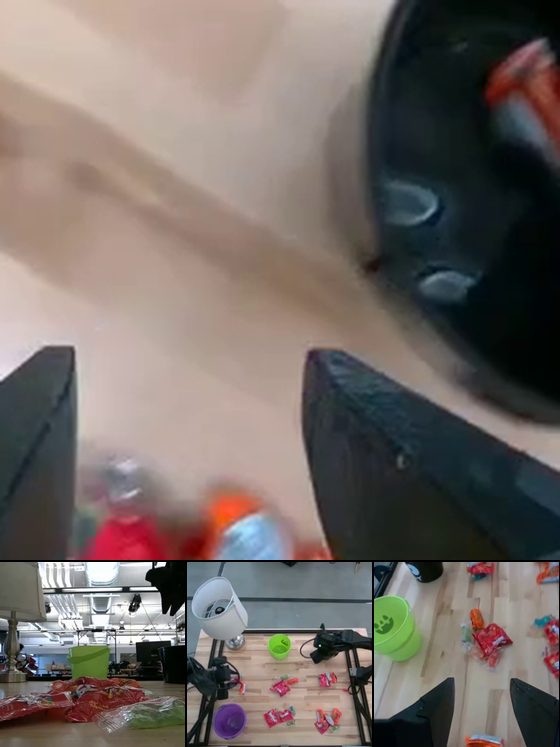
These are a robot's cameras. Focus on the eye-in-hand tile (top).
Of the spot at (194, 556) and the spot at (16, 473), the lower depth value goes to the spot at (16, 473).
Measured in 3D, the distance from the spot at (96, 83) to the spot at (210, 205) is 6.1 cm.
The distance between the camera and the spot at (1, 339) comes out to 29.6 cm.
